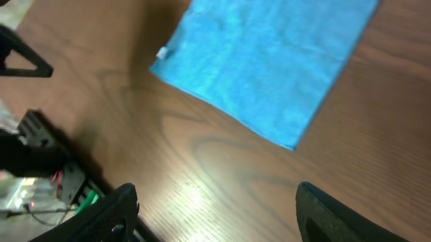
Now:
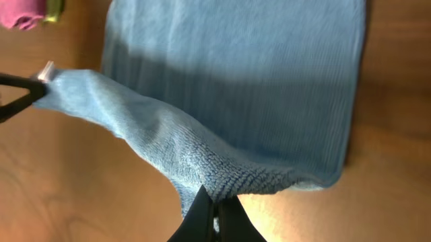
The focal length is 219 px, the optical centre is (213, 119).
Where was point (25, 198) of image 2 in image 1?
[71, 72]
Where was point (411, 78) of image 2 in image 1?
[401, 33]
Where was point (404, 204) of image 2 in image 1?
[381, 82]
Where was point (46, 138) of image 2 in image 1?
[119, 28]
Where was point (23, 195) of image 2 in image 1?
[70, 69]
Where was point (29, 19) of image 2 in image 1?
out of view
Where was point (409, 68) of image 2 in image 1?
[402, 29]
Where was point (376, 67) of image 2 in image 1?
[388, 26]
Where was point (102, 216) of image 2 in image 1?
[170, 86]
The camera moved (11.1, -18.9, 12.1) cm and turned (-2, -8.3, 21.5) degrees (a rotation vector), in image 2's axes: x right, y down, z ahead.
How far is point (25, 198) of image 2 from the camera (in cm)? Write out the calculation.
Same point in image 1: (71, 72)
Lens distortion: small
Without the rotation = (71, 72) rotated by (2, 8.3, -21.5) degrees = (104, 114)
Shift in y = 114 - 198 = -84 px
Pixels from centre = 114 - 119 = -5 px
Depth = (focal length × move down - pixels from centre × move ahead) / shift = (219 × (-18.9) - (-5) × 12.1) / (-84) = (-4139.1 - (-60.5)) / (-84) = -4078.6 / (-84) = 48.6 cm
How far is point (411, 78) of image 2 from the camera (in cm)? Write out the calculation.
Same point in image 1: (401, 33)
Lens distortion: small
Without the rotation = (401, 33) rotated by (2, 8.3, -21.5) degrees = (412, -69)
Shift in y = -69 - 78 = -147 px
Pixels from centre = -69 - 119 = -188 px
Depth = (focal length × move down - pixels from centre × move ahead) / shift = (219 × (-18.9) - (-188) × 12.1) / (-147) = (-4139.1 - (-2274.8)) / (-147) = -1864.3 / (-147) = 12.7 cm
